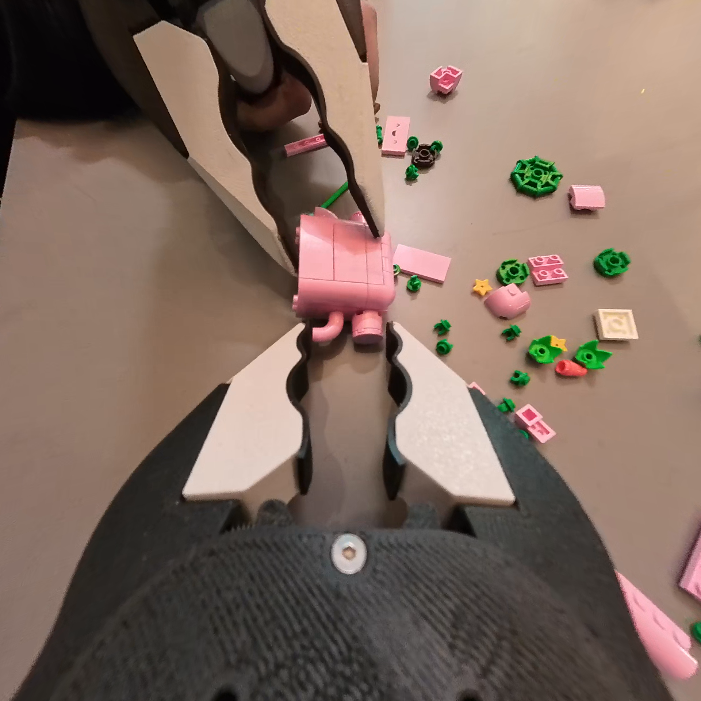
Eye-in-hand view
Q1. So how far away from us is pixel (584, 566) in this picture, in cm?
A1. Approx. 5.2 cm

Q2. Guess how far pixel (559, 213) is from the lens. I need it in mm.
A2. Approx. 179 mm

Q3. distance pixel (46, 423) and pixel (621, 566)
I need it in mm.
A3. Approx. 282 mm

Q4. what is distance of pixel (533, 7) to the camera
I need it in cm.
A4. Approx. 23.8 cm

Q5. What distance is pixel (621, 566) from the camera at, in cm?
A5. Approx. 12.4 cm

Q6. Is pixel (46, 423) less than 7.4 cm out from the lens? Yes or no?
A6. No

